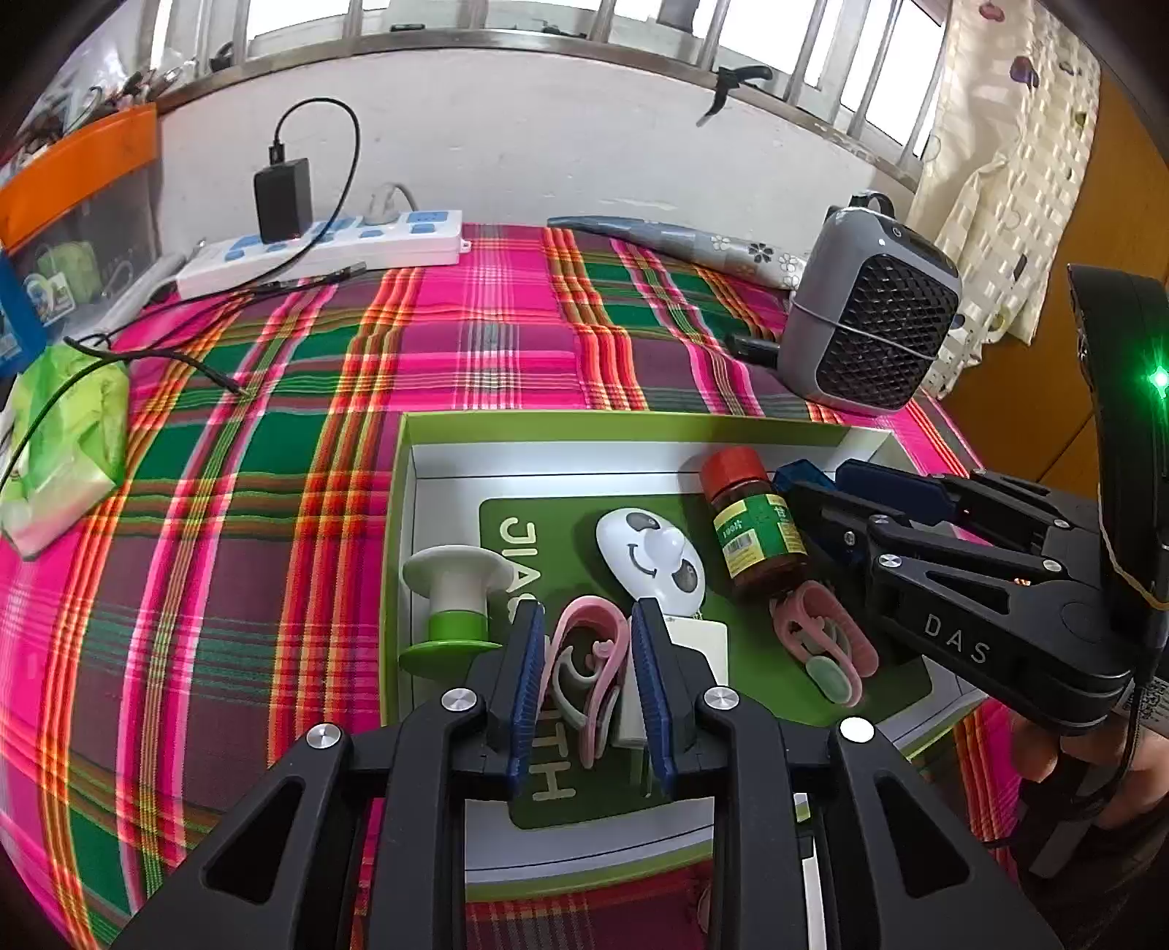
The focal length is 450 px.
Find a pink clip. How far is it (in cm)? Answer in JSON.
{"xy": [823, 644], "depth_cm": 13.6}
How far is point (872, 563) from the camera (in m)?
0.108
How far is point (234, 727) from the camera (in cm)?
9.8
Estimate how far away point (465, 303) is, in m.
0.264
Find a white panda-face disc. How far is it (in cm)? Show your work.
Position in the image: (651, 560)
Edges: (623, 588), (684, 536)
Apparent size = √((684 - 623)² + (588 - 536)²) = 80 px
True size ≈ 2.6 cm
Depth = focal length · true size / apparent size = 450 · 2.6 / 80 = 14.6 cm
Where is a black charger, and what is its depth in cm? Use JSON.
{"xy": [284, 202], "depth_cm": 23.1}
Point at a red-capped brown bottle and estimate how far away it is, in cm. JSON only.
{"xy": [753, 527], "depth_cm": 15.4}
